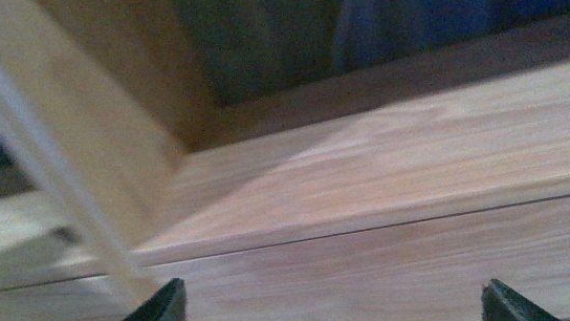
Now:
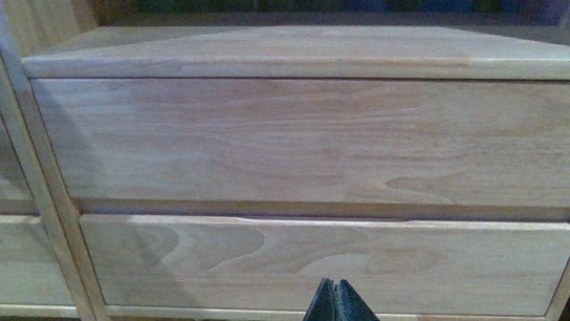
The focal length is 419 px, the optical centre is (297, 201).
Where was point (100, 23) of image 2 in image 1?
[188, 148]
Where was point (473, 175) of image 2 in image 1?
out of view
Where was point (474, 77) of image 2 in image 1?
out of view
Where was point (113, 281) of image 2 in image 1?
out of view
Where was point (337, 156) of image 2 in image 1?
[505, 282]
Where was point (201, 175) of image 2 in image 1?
out of view
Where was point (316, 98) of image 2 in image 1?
[470, 231]
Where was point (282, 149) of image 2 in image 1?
[433, 286]
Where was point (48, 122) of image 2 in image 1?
hidden
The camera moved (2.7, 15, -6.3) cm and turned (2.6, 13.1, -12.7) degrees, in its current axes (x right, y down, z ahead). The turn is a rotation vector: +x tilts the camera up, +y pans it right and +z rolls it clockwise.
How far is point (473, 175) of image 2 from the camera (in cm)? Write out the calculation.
Same point in image 1: out of view, so can't triangulate
Depth by eye ≈ 42.0 cm
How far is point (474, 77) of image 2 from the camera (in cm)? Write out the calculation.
Same point in image 1: out of view, so can't triangulate
Depth by eye ≈ 36.6 cm
